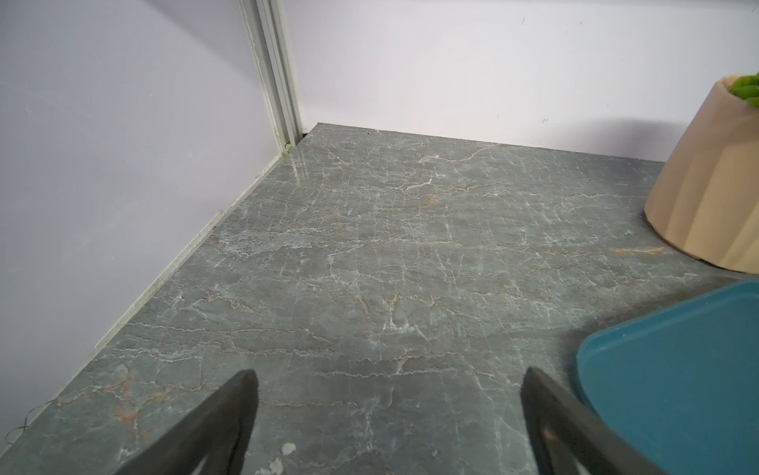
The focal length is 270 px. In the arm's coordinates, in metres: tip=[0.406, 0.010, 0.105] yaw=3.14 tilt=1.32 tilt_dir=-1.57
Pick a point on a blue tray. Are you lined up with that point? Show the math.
Blue tray: at (668, 373)
Spot straight below the gripper: (382, 450)
Offset right in the picture ≈ 0.190 m
Offset up in the picture ≈ 0.036 m
Picture right, in the arm's axes = (cos(yaw), sin(yaw)) = (cos(3.14), sin(3.14)) = (-1.000, 0.002)
Picture up, in the arm's axes = (-sin(yaw), cos(yaw)) = (-0.002, -1.000)
Move = offset right × picture right + offset up × picture up = 0.190 × (-1.000, 0.002) + 0.036 × (-0.002, -1.000) = (-0.190, -0.036) m
New position = tip + move = (0.406, 0.010) + (-0.190, -0.036) = (0.216, -0.026) m
Distance to move = √((-0.190)² + (-0.036)²) = 0.193 m
Lined up (within 0.02 m)? 0.193 ≥ 0.02, so no
